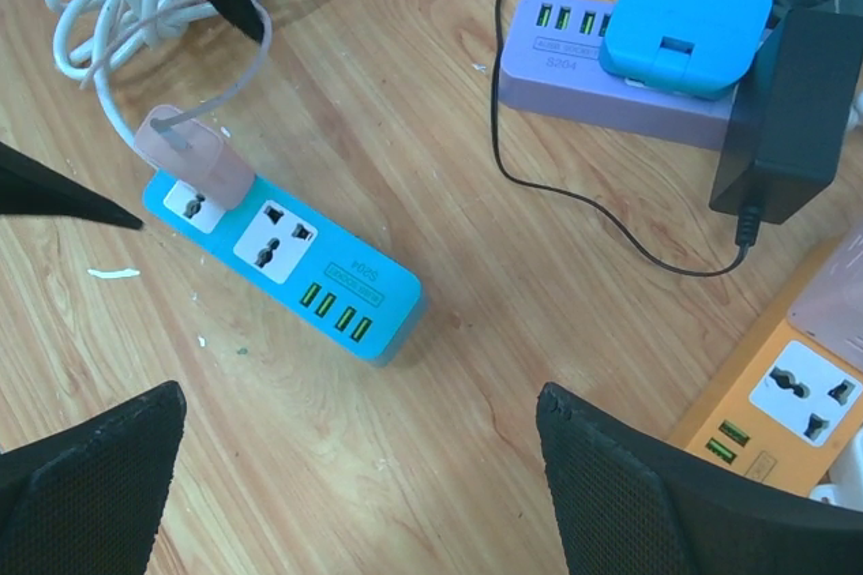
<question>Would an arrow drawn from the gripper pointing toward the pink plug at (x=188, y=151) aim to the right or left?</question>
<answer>Left.</answer>
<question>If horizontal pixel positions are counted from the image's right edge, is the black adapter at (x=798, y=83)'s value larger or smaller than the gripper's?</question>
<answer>Smaller.</answer>
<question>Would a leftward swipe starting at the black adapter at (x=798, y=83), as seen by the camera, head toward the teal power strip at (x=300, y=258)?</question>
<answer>Yes.</answer>
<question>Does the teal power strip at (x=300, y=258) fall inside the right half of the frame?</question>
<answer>No.</answer>
